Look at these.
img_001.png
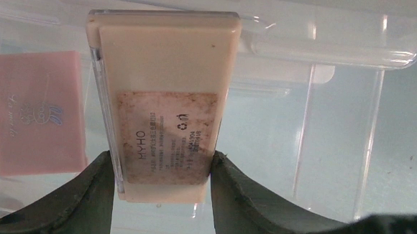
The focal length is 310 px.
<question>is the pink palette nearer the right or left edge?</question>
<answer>left</answer>
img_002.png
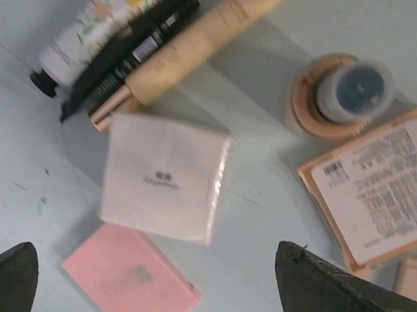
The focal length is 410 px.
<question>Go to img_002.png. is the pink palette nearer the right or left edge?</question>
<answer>left</answer>
